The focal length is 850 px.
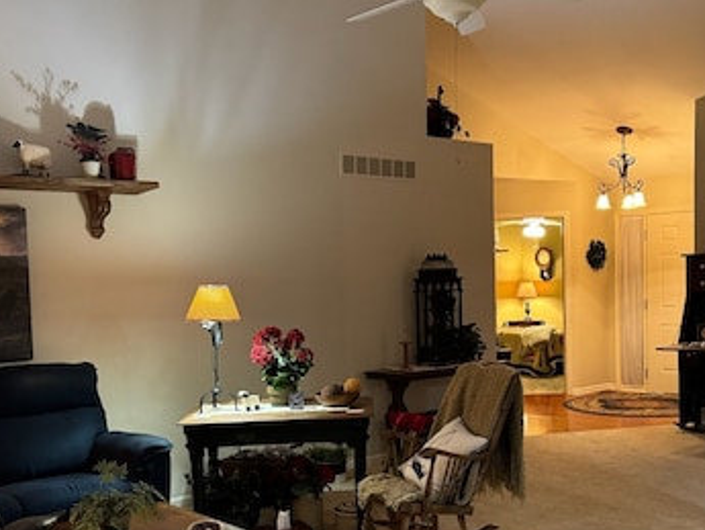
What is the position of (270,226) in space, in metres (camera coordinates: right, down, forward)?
(-0.55, -0.26, 5.85)

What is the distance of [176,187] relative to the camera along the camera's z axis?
550cm

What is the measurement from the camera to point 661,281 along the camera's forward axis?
31.4 ft

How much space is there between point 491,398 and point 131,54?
306cm

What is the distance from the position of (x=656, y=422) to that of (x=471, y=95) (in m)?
3.68

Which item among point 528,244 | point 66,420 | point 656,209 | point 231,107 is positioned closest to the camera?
point 66,420

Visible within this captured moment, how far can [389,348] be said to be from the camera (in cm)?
636

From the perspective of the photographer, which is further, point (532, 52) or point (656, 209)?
point (656, 209)

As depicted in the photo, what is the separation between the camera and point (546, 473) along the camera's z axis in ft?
19.3

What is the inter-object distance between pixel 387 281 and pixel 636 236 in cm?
455

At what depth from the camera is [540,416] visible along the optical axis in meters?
8.43

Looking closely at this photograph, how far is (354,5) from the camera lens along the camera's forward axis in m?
6.34

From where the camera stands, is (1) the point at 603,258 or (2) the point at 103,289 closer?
(2) the point at 103,289

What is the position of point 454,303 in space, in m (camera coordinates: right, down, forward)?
(0.79, 0.30, 6.53)

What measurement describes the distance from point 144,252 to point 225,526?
93.0 inches

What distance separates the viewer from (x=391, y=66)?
652 centimetres

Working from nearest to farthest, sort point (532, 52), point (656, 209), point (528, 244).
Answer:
point (532, 52)
point (656, 209)
point (528, 244)

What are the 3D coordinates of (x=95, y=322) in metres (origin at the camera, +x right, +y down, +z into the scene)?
(-1.53, 0.35, 5.14)

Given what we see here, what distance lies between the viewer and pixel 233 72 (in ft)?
18.9

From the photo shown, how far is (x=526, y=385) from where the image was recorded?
33.7ft

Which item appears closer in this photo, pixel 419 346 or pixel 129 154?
pixel 129 154

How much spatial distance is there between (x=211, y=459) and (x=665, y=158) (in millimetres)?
6358

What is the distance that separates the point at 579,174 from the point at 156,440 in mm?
6626
